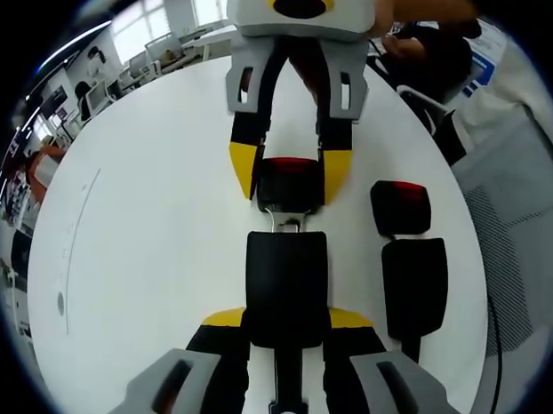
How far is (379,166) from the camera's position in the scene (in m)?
0.17

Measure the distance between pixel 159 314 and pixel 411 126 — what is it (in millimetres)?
382

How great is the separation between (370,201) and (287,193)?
0.08 m

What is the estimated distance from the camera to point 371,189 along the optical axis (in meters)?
0.15

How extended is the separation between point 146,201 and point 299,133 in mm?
187

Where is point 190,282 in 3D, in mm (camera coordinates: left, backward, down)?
(69, -130, 58)

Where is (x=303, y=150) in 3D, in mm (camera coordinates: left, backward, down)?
(-28, -187, -59)

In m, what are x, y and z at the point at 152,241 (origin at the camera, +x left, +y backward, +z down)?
(0.118, -0.149, 0.030)

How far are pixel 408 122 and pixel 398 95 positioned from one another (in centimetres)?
10.7

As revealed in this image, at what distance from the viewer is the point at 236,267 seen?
134 mm

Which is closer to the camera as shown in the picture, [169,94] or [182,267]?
[182,267]

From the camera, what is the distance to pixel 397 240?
113 mm

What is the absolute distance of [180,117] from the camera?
24.6 cm

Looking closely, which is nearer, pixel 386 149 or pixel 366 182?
pixel 366 182

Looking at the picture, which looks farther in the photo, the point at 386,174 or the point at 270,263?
the point at 386,174

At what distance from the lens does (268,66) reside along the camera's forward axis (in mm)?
106

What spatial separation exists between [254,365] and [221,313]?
0.06 meters

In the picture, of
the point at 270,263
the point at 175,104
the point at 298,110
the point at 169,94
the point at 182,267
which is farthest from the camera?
the point at 169,94

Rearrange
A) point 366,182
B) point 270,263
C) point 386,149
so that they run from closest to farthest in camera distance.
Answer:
point 270,263 → point 366,182 → point 386,149

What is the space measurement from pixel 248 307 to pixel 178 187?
142 mm

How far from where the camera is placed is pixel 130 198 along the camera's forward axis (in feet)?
0.58

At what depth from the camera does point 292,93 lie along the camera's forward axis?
0.825 ft

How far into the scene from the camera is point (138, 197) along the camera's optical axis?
17.6cm
